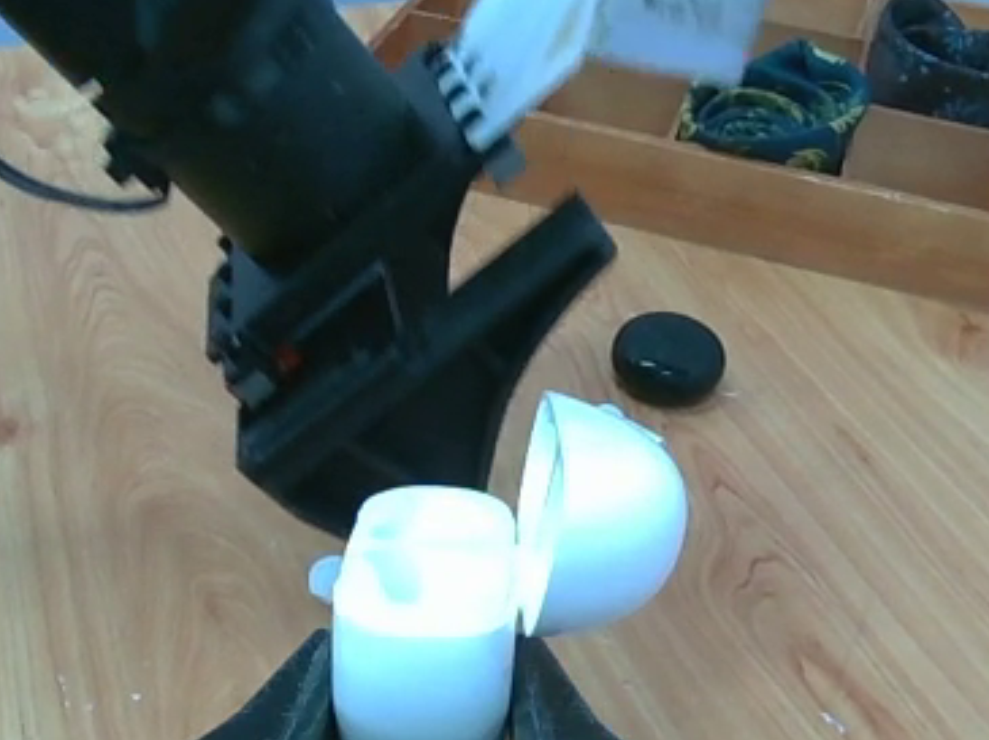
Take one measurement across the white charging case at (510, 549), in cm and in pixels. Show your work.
Physical size ≈ 4.9 cm
Edge pixels: (342, 733), (627, 421)
Size in pixels = √((627 − 342)² + (733 − 421)²) = 423 px
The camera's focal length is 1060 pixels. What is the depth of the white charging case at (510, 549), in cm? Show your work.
Depth = focal length × physical size / size in pixels = 1060 × 4.9 / 423 = 12.3 cm
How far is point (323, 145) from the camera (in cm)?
23.8
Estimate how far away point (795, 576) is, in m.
0.395
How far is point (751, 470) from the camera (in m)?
0.432
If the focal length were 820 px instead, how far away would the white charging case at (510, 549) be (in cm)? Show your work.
Depth = focal length × physical size / size in pixels = 820 × 4.9 / 423 = 9.5 cm
